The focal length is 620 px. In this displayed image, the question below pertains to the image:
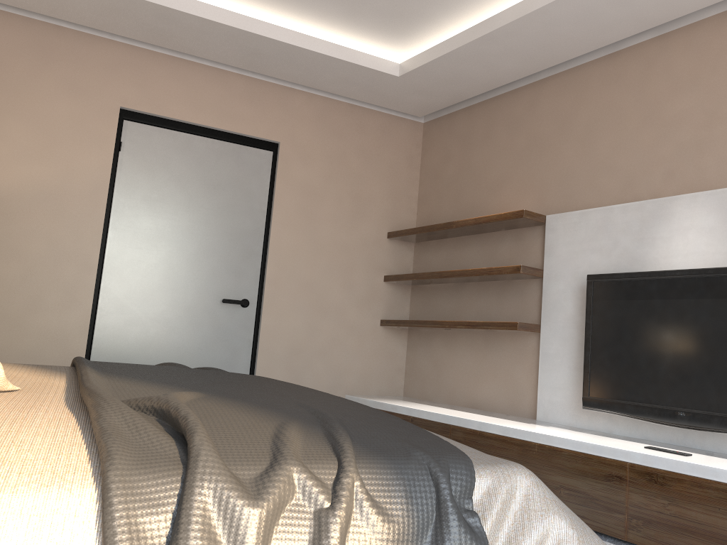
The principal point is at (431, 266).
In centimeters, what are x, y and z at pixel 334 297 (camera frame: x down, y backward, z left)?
(22, -442, 69)

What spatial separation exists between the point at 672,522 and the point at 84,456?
2280mm

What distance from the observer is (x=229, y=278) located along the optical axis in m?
4.14

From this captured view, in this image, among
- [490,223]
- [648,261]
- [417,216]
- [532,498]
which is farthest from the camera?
[417,216]

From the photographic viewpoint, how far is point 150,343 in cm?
387

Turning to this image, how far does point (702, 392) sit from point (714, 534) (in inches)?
23.9

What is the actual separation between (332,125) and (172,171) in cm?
115

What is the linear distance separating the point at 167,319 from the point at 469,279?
1931 millimetres

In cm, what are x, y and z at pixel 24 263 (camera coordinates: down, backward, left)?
(-2, -354, 231)

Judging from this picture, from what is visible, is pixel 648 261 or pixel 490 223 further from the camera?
pixel 490 223

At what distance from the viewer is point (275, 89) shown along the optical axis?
4333 mm

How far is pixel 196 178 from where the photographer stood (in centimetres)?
408

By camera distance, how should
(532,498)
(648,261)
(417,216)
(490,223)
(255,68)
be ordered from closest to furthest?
(532,498), (648,261), (490,223), (255,68), (417,216)

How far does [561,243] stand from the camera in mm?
3614

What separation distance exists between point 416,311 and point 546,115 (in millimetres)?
1695

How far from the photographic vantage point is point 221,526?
77cm

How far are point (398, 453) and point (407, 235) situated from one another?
3.51 m

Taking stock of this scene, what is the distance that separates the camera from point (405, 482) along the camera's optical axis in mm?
944

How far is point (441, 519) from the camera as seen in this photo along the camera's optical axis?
934mm

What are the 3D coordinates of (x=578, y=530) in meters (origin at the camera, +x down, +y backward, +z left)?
(0.45, -1.06, -0.25)

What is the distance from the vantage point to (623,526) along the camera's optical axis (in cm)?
262

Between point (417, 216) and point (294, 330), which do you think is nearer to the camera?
point (294, 330)

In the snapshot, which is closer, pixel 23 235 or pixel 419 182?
pixel 23 235
